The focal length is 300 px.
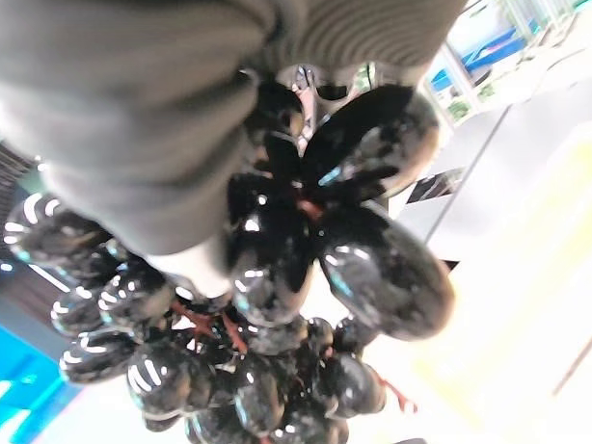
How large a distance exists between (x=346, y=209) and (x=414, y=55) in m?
0.029

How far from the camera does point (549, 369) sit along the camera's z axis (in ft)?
1.077

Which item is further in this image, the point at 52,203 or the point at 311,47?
the point at 52,203

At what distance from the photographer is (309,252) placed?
61mm

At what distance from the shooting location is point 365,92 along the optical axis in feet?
0.196

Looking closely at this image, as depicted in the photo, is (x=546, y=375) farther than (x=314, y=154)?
Yes

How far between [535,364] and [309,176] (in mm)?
416

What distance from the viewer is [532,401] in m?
0.316

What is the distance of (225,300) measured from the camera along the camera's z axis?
92mm

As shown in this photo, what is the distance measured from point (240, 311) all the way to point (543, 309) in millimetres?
451

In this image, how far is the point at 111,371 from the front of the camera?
9.0 centimetres

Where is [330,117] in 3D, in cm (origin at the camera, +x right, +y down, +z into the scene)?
(0.7, -2.1, 6.3)

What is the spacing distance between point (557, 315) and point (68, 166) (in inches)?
18.88

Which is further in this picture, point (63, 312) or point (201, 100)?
point (63, 312)

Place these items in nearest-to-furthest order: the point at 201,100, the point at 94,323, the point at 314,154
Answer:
the point at 201,100 → the point at 314,154 → the point at 94,323

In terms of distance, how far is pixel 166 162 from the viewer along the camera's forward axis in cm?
4.0

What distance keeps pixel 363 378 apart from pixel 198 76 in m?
0.101

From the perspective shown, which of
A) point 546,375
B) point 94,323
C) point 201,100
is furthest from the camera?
point 546,375

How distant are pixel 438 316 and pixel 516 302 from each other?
1.304 ft

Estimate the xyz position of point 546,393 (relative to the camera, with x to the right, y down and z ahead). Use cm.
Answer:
(25.8, 17.7, 31.4)

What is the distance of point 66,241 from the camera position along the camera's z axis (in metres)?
0.071

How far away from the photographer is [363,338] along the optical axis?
13.7 centimetres

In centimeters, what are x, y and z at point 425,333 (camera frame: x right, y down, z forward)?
(2.4, 2.1, 5.7)
